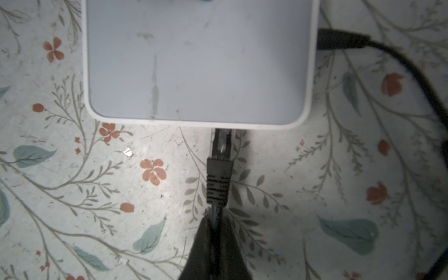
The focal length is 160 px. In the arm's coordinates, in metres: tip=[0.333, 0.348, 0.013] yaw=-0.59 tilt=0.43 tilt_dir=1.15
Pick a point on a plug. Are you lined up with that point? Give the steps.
Plug: pixel (219, 179)
Spot straight below the gripper: (214, 223)
Offset right in the image ~ 0.003 m
Offset up in the image ~ 0.031 m
Image right, in the arm's axes = (cos(yaw), sin(yaw)) = (cos(-0.59), sin(-0.59)) = (0.831, -0.556)
Image up, in the arm's axes = (-sin(yaw), cos(yaw)) = (0.556, 0.831)
Move = offset right * image right + offset up * image up = 0.003 * (0.831, -0.556) + 0.031 * (0.556, 0.831) = (0.020, 0.024) m
Target = tip + move = (0.333, 0.348) + (0.020, 0.024) = (0.353, 0.372) m
Length of the move = sqrt(0.020**2 + 0.024**2) = 0.031 m
Lined up (within 0.02 m)? 0.031 >= 0.02, so no
